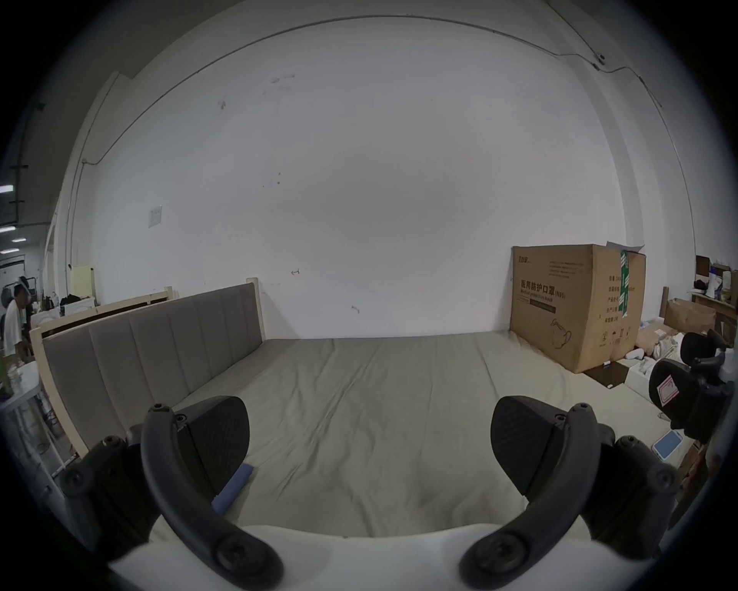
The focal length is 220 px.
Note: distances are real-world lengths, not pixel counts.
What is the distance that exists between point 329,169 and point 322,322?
87.9 cm

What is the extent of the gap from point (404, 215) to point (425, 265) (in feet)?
0.953

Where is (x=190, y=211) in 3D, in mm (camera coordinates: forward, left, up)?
(1164, 1298, 615)

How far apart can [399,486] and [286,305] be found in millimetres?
1109

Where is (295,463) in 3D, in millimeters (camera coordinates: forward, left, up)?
(380, 167, -375)

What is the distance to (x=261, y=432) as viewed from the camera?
1.544ft

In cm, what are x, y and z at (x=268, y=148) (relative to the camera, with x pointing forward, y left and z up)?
(107.4, 62.9, 92.9)

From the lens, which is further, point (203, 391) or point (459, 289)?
point (459, 289)

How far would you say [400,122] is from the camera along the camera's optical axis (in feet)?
3.324

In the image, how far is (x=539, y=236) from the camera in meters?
1.065

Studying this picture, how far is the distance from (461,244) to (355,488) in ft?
3.826

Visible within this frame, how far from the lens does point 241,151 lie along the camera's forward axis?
1.080 meters

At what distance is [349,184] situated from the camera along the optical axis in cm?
109.7

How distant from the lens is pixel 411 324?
1.204 m

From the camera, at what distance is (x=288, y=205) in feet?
3.715

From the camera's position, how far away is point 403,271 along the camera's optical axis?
1.160 metres

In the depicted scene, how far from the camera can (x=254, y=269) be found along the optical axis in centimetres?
120.6

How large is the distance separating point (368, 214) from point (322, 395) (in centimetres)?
90.3

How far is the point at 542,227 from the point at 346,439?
1.509 m

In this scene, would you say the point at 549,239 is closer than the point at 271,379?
No

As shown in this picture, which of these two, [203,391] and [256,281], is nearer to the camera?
[203,391]
